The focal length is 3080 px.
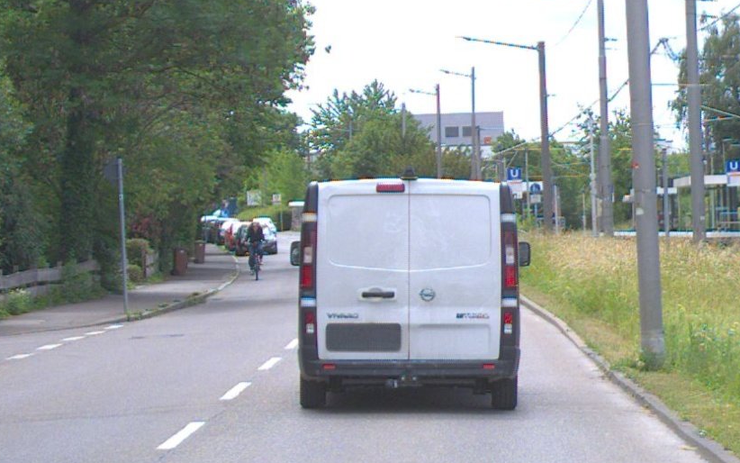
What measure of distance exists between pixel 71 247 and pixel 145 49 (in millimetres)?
6960

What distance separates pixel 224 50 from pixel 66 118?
454 cm

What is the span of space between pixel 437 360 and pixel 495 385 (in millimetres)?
502

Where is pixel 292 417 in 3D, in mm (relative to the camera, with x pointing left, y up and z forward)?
(623, -1482, 24742)

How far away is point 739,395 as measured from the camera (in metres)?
25.0

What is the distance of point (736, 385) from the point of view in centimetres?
2616

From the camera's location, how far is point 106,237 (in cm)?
7146

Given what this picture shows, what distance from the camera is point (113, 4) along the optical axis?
7100cm

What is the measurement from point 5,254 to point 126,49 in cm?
1492

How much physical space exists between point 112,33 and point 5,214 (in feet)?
52.6

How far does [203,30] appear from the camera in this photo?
6866 cm

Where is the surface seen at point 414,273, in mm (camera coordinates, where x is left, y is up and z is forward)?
(-360, -334, 24680)

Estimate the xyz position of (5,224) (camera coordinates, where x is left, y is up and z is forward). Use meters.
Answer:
(6.60, 0.11, 56.26)

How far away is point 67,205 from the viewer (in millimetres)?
66481

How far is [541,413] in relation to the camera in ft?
83.8

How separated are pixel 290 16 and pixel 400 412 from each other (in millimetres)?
45752

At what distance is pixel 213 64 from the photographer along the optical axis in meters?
72.6

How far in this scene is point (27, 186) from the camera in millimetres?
65131
